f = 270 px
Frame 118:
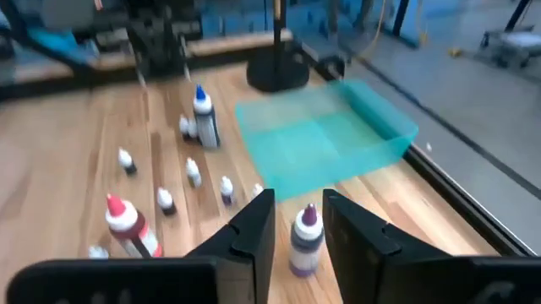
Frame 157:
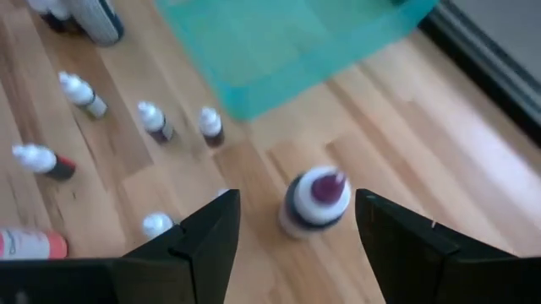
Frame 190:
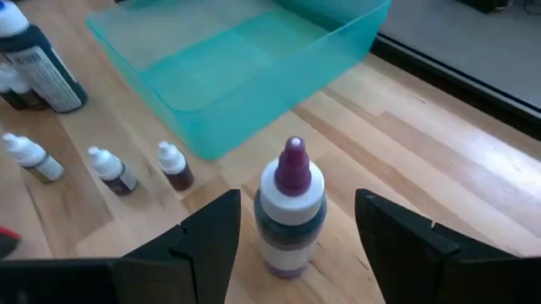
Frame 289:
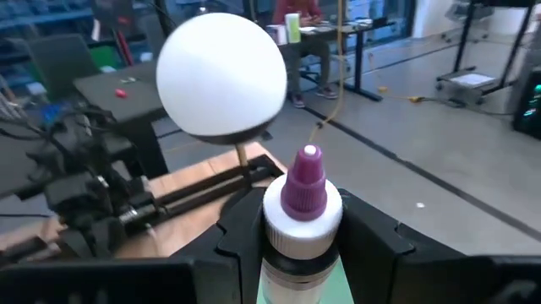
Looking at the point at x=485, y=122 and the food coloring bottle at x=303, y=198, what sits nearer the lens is the food coloring bottle at x=303, y=198.
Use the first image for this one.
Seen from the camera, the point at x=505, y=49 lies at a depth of 277.9cm.
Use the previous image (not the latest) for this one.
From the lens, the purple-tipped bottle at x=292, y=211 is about 10.8cm away.
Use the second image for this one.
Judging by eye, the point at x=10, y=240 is 16.1cm from the camera.
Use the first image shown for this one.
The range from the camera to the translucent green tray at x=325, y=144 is 49.9cm.
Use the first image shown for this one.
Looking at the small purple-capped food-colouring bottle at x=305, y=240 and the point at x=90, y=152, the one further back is the point at x=90, y=152.
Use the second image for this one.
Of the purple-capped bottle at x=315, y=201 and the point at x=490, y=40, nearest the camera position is the purple-capped bottle at x=315, y=201.
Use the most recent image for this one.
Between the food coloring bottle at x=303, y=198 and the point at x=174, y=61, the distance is 36.2cm.
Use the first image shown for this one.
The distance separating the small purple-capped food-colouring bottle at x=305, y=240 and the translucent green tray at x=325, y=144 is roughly 25.7cm.
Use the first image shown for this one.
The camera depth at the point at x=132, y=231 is 28.4cm.
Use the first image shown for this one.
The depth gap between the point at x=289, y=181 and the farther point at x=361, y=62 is 219.0cm.
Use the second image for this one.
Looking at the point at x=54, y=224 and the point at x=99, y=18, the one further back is the point at x=99, y=18.
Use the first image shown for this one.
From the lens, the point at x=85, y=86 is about 64.6cm away.
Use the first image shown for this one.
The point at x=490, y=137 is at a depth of 180.2cm.
